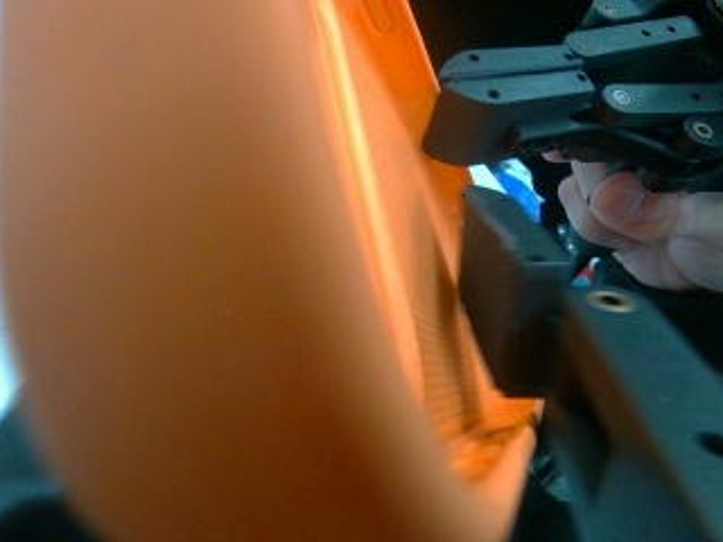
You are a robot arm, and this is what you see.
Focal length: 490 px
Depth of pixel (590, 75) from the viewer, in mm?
Looks like 132 mm.

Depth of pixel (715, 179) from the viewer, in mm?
Looks like 136 mm.

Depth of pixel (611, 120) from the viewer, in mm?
Looks like 123 mm.

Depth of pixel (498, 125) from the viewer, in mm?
Looks like 120 mm.

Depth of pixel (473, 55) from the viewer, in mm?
Looks like 122 mm.

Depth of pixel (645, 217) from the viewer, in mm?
Looks like 148 mm.

